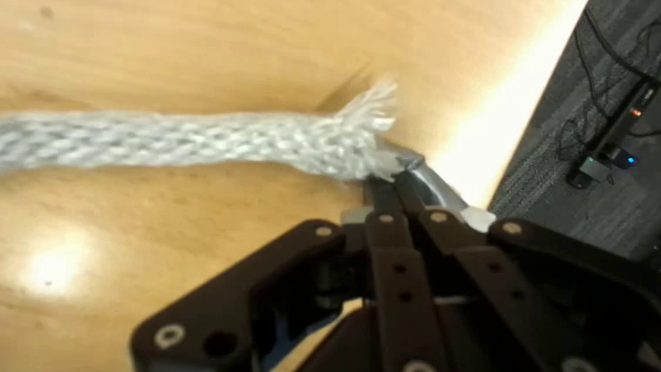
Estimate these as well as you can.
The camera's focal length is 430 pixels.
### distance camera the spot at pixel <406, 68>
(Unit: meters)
0.173

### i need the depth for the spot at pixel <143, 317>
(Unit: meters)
0.180

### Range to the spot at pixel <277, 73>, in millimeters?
164

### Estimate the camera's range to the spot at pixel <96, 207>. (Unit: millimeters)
165

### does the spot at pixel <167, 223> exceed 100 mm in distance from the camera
Yes.

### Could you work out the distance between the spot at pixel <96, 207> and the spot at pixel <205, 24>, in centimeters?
8.1

